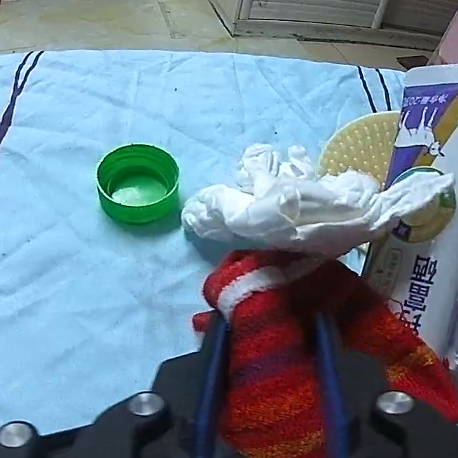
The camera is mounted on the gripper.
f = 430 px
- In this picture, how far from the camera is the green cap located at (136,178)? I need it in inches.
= 6.7
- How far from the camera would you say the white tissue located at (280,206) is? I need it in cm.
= 10.3
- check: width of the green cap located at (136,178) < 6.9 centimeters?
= yes
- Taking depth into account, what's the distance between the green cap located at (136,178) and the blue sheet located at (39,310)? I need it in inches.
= 2.7
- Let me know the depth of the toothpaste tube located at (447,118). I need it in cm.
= 12.3
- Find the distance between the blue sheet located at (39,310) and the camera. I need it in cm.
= 12.6
